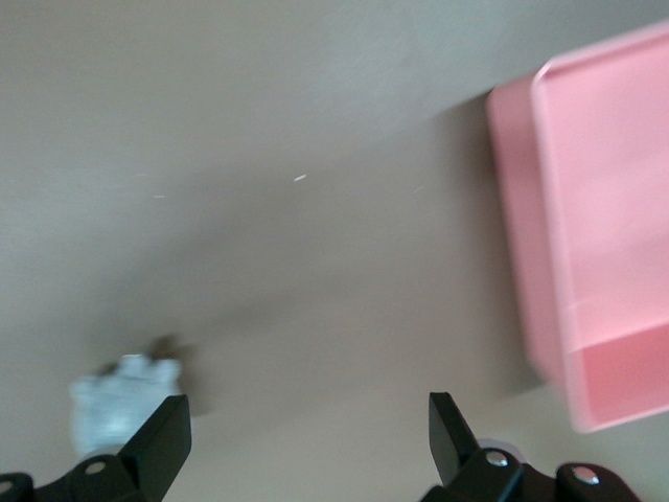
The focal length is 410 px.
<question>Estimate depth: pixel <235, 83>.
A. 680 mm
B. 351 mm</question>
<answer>B</answer>
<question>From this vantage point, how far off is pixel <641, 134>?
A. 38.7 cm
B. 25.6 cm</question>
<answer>A</answer>
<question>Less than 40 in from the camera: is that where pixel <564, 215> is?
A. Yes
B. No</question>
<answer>A</answer>
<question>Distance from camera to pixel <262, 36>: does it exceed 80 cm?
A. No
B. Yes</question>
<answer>A</answer>
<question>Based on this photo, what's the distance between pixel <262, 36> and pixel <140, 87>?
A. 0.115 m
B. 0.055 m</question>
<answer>A</answer>
